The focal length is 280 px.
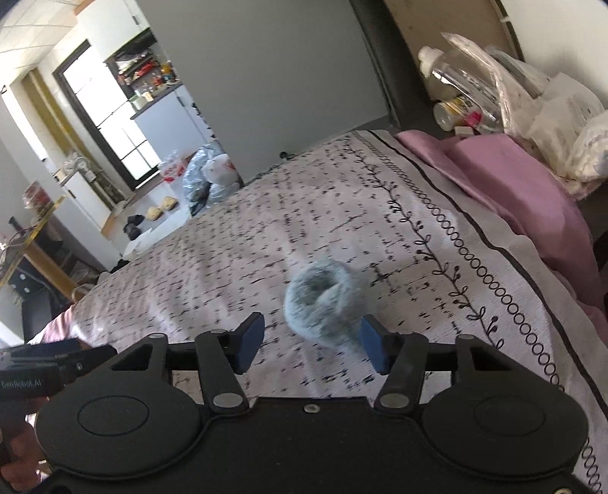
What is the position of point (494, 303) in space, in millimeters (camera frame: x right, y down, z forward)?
(162, 47, 212)

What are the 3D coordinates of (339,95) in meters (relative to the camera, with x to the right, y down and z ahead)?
(0.146, -0.838, 1.367)

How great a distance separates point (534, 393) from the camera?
47mm

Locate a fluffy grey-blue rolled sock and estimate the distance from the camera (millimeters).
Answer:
(323,304), 243 millimeters

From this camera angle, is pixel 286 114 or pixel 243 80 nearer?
pixel 243 80

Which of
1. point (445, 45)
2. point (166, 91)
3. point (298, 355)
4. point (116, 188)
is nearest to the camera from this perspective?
point (298, 355)

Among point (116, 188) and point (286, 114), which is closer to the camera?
point (286, 114)

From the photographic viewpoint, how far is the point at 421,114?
0.53m

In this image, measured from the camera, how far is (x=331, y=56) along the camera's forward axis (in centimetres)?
121.5

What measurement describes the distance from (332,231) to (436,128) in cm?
37.4

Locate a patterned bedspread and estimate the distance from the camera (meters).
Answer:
(342, 213), 0.387 meters

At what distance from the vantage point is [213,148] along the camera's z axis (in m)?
1.61

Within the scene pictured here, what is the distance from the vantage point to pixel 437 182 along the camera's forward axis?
0.36 meters

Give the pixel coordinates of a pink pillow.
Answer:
[505, 179]

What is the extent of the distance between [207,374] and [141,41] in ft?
10.04

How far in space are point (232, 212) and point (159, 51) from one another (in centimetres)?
286.2

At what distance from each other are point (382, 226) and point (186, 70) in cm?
132.2

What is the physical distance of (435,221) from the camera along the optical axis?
306 mm

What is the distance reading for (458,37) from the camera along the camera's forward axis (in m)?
0.32

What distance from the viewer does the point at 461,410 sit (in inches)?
1.90
